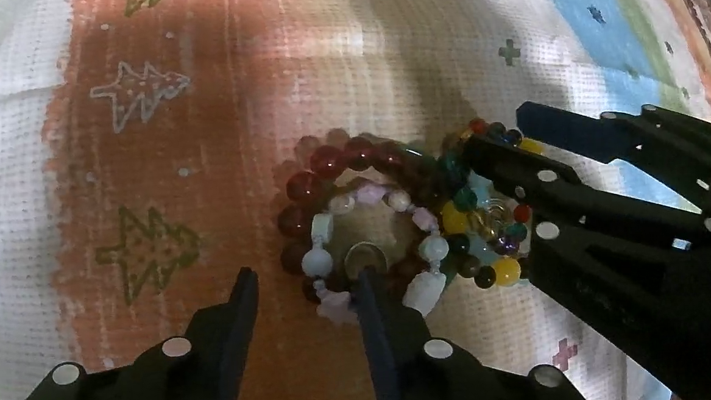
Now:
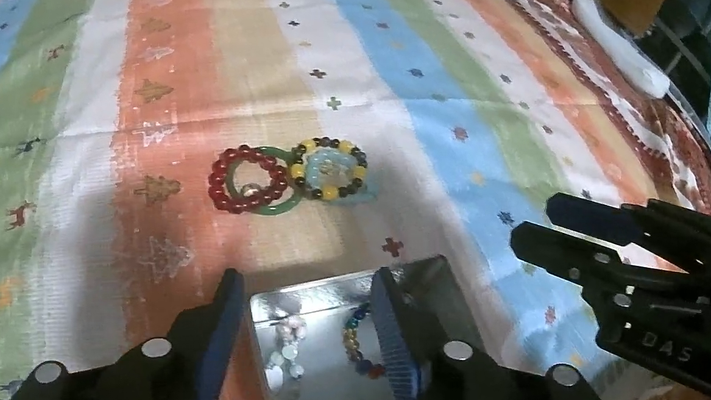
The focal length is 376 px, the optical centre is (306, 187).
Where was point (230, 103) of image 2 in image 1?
[314, 22]
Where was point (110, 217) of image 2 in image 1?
[54, 315]
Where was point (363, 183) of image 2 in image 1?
hidden
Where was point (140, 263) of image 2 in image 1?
out of view
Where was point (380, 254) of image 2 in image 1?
hidden
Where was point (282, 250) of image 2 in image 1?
hidden
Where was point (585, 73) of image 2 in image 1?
out of view
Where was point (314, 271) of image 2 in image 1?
out of view
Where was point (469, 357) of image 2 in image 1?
on the gripper
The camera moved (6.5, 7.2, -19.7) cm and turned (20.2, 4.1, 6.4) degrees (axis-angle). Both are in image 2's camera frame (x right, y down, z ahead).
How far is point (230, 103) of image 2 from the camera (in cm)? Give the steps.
Same point in image 1: (314, 22)
Lens distortion: too large to triangulate
Depth ~ 38.0 cm
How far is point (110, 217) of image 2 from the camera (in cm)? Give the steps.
Same point in image 1: (54, 315)
Lens distortion: too large to triangulate
Depth ~ 28.0 cm
